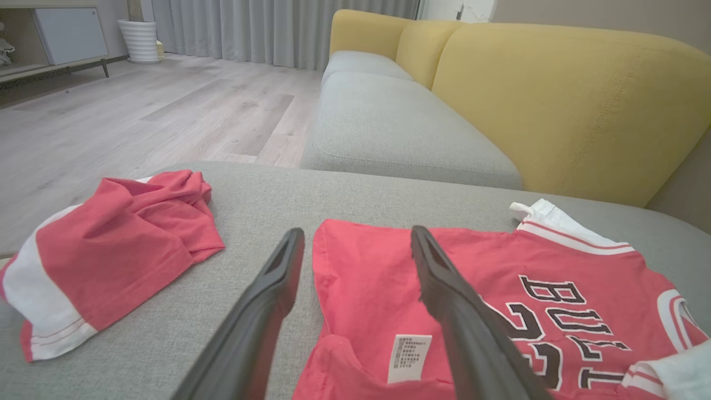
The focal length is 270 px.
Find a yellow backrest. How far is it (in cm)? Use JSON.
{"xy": [586, 99], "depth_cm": 57.8}
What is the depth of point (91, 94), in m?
1.73
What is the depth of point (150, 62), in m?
2.67
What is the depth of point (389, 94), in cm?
105.8
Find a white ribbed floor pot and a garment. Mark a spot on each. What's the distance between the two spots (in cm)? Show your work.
White ribbed floor pot: pixel (139, 31), depth ≈ 250.3 cm
Garment: pixel (119, 243), depth ≈ 21.0 cm
Offset in the image plane ≈ 260.5 cm
Depth offset = 250.3 − 21.0 = 229.3 cm
Total distance = √(offset in the image plane² + depth offset²) = √(260.5² + 229.3²) = 347.0 cm
